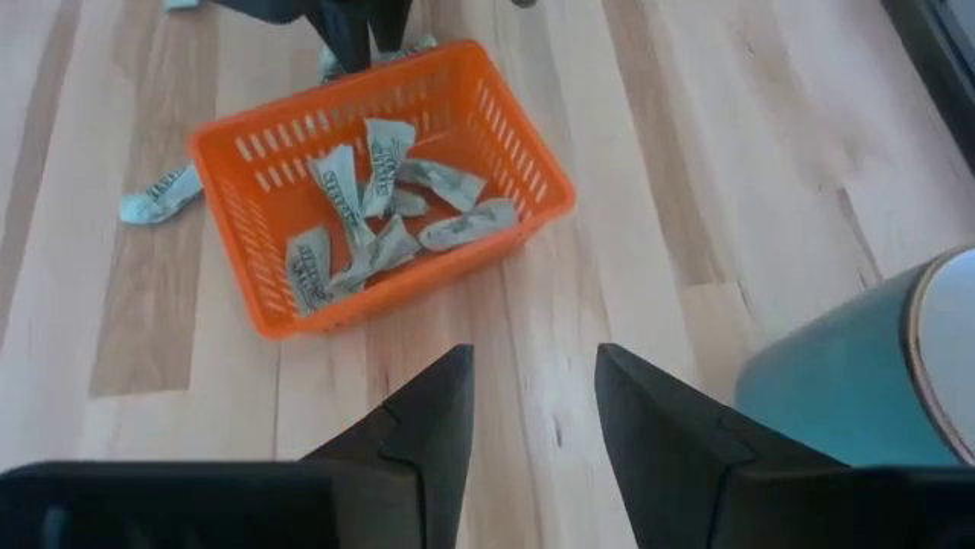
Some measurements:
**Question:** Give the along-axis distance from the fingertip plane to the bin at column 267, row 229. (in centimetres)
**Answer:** 16.0 centimetres

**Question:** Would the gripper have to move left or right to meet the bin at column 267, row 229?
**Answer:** left

